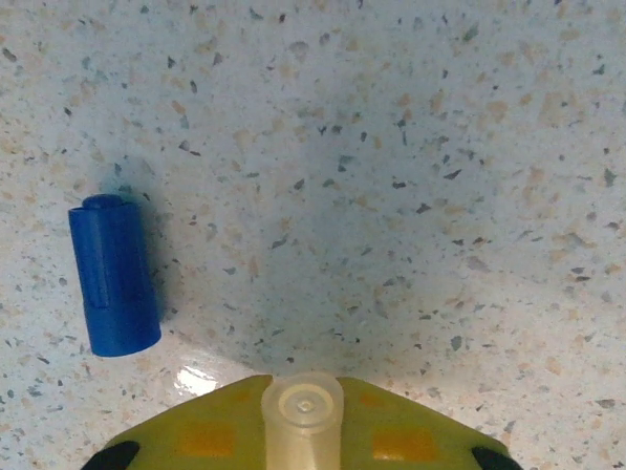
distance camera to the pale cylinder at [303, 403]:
82 mm
